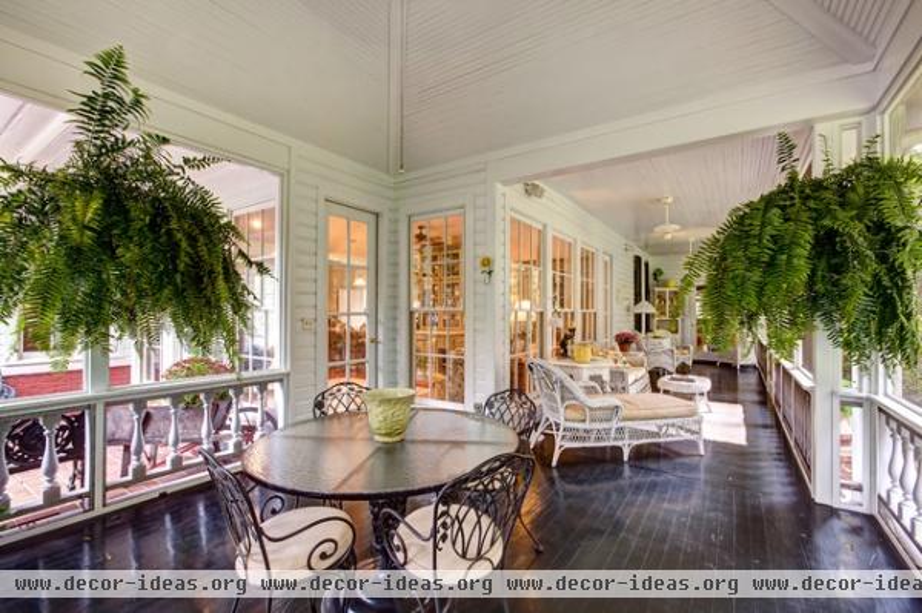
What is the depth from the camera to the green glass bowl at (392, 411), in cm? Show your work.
Edge pixels: (389, 387), (389, 443)
Physical size parallel to the image plane ~ 26.3 cm
Size in pixels = 443 - 387 = 56 px
Focal length ~ 410 px
Depth = focal length * physical size / size in pixels = 410 * 26.3 / 56 = 192.6 cm
